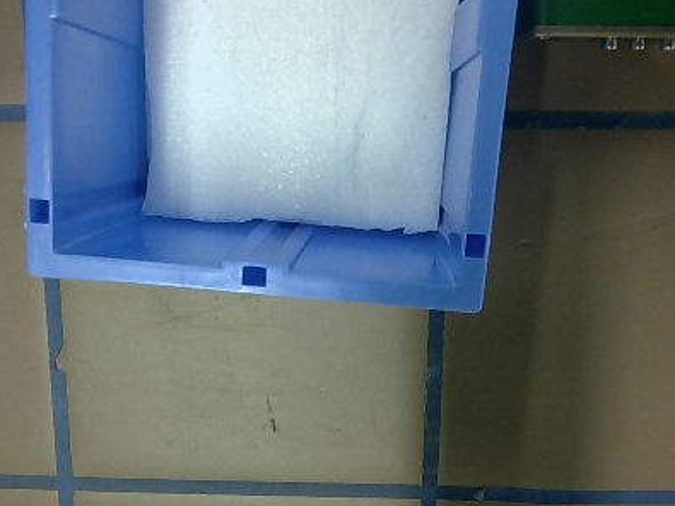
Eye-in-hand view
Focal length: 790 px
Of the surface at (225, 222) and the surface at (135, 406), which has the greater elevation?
the surface at (225, 222)

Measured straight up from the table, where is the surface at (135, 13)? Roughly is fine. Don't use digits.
thirty-eight millimetres

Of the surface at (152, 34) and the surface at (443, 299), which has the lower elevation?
the surface at (152, 34)

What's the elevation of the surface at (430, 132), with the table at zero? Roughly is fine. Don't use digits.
thirty millimetres

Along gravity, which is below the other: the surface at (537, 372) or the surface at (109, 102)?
the surface at (537, 372)

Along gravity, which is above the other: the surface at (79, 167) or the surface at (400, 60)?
the surface at (79, 167)

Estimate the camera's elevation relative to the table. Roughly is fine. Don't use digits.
four hundred seventy-eight millimetres

